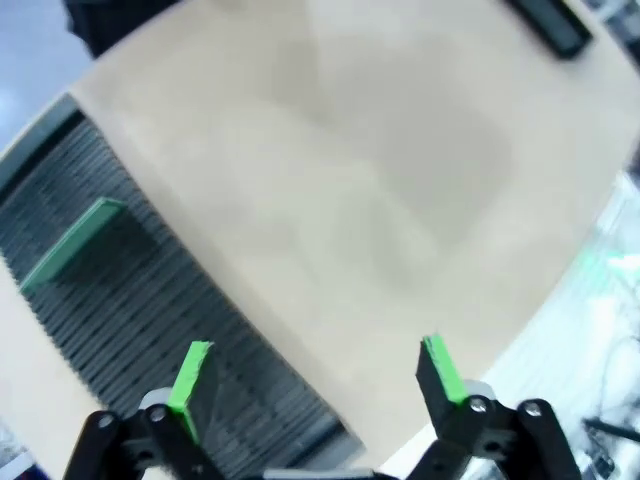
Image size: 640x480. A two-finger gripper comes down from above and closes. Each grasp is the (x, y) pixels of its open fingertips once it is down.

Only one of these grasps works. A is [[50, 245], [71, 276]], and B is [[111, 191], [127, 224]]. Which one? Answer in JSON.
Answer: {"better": "A", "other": "off_balance"}

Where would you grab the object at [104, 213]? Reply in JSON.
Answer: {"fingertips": [[70, 216], [90, 263]]}

